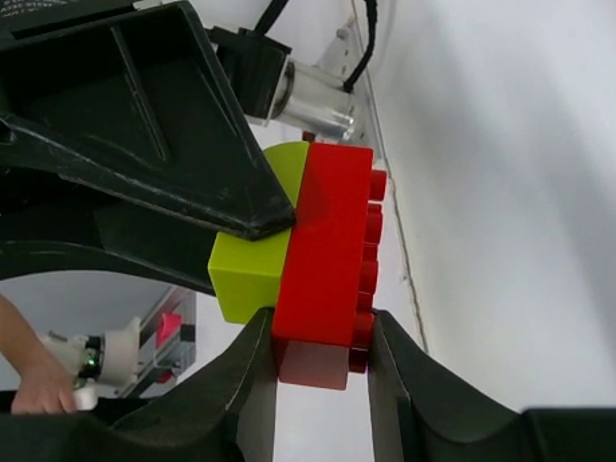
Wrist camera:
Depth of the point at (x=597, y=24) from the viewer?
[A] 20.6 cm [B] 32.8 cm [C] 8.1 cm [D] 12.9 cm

B

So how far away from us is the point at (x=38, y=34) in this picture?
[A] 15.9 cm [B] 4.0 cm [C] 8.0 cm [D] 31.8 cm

A

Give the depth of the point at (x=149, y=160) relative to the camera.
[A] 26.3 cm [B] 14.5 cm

B

